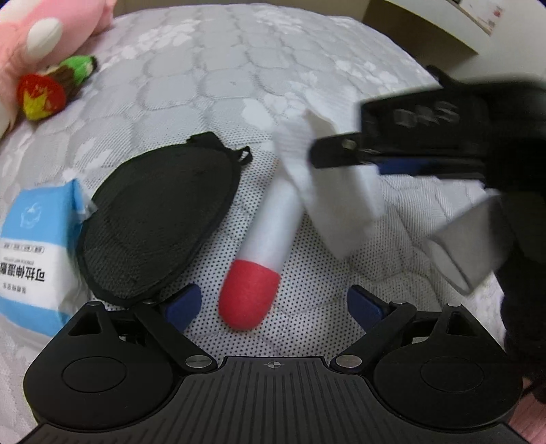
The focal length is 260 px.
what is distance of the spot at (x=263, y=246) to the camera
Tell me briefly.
Somewhere near 0.144 m.

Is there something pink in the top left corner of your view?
Yes, part of a pink object is visible there.

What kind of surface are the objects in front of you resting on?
They are resting on pale quilted fabric with a stitched pattern.

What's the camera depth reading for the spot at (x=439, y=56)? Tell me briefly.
Roughly 1.035 m.

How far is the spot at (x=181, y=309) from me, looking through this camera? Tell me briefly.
Somewhere near 0.113 m.

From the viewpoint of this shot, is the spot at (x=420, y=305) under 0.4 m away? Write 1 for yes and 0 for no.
1

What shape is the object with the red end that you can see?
It is a long, slim, rounded cylinder.

